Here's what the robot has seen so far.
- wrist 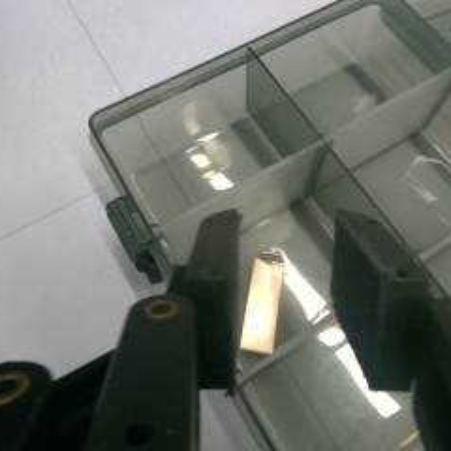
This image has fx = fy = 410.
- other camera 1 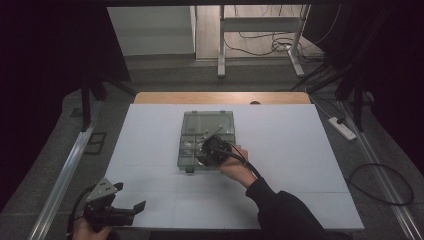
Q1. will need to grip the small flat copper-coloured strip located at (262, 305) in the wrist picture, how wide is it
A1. 1.2 cm.

